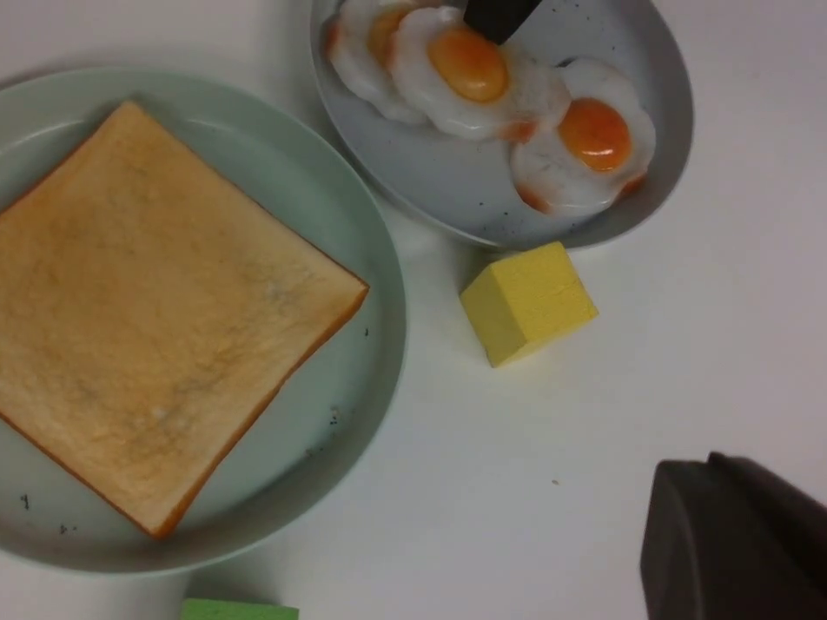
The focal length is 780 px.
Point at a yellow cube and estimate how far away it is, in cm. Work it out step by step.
Pixel: (527, 302)
Edges: (473, 327), (576, 275)
Size in pixels = sqrt((576 - 473)^2 + (327 - 275)^2) = 115 px
Actual size: about 4.6 cm
Distance = focal length * actual size / size in pixels = 780 * 4.6 / 115 = 31.2 cm
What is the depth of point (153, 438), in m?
0.263
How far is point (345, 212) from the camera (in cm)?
32.0
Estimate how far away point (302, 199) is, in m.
0.323
